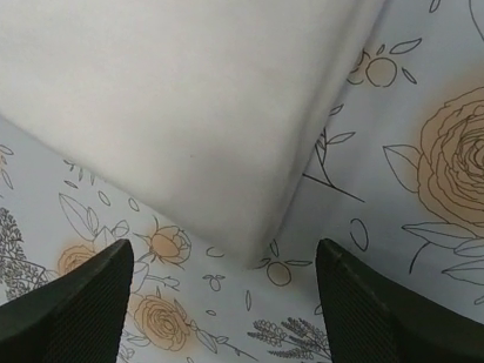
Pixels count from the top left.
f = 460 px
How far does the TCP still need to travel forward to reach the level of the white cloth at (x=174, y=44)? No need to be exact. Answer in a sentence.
The gripper's remaining advance to be level with the white cloth is 0.04 m.
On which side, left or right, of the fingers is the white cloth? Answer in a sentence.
To line up with the white cloth, the gripper must shift left.
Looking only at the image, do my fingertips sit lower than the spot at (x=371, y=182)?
Yes.
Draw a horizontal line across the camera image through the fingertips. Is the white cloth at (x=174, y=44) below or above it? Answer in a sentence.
The white cloth at (x=174, y=44) appears above the fingertips in the camera image.
